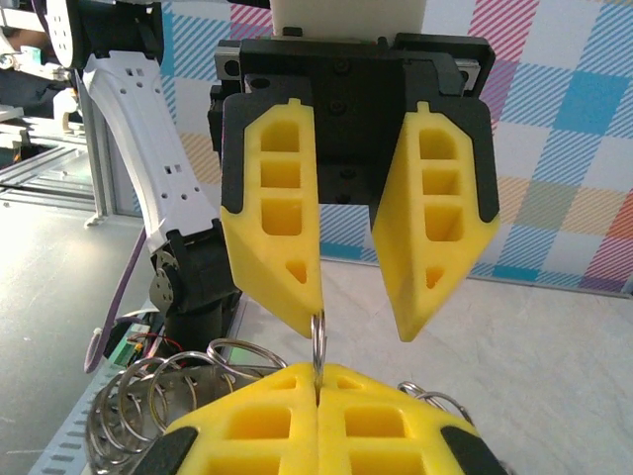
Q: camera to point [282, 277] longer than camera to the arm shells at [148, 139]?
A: No.
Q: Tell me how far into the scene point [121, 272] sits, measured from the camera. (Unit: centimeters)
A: 55.7 cm.
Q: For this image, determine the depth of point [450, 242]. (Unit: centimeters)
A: 10.3 cm.
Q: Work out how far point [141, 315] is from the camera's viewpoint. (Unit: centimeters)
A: 48.7 cm.
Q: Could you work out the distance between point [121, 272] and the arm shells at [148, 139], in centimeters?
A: 26.5 cm.
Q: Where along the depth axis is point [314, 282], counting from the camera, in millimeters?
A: 96 mm.
